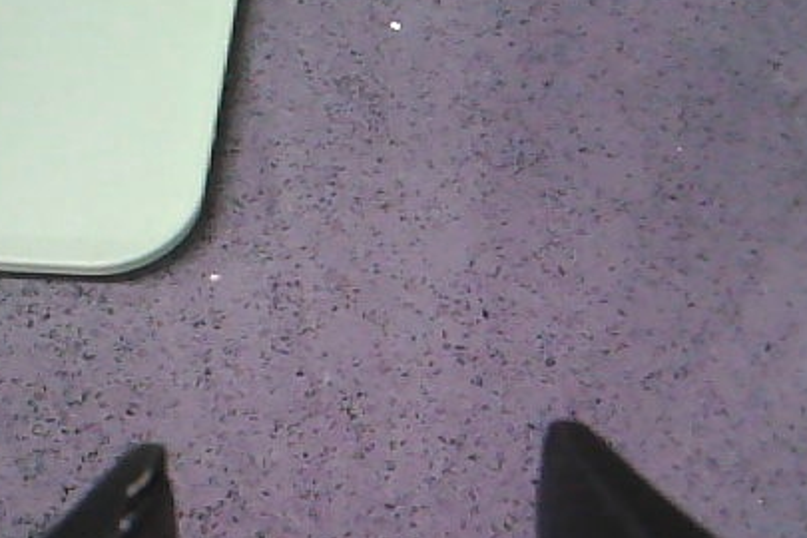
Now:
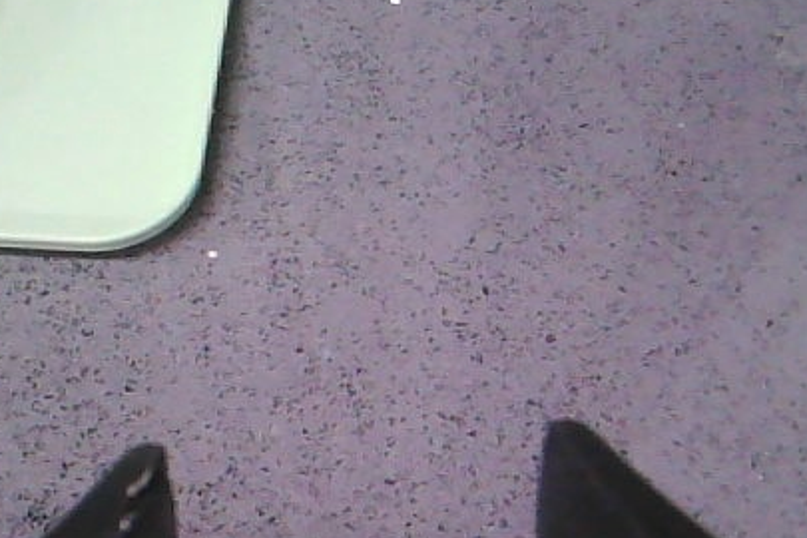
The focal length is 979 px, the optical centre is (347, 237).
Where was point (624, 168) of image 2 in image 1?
[623, 192]
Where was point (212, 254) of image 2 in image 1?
[214, 277]
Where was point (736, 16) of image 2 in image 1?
[733, 42]
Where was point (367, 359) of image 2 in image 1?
[368, 383]
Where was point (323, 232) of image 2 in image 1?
[324, 255]
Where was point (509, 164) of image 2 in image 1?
[508, 188]
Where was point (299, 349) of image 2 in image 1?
[300, 373]
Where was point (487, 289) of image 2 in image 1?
[486, 313]
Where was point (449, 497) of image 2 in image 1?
[449, 521]
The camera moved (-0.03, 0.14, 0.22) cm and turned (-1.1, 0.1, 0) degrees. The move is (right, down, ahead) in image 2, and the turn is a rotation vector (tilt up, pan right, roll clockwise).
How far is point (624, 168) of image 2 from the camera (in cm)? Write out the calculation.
Match in image 1: (623, 192)
Lens distortion: small
Corrected for the turn = (623, 192) rotated by (1.1, -0.1, 0) degrees = (621, 173)
Disparity in y = 173 - 168 = 5 px, too small to triangulate
Estimated depth ≈ 36.4 cm
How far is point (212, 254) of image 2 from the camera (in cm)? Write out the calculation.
Match in image 1: (214, 277)
Lens distortion: small
Corrected for the turn = (214, 277) rotated by (1.1, -0.1, 0) degrees = (212, 258)
Disparity in y = 258 - 254 = 4 px, too small to triangulate
Estimated depth ≈ 33.9 cm
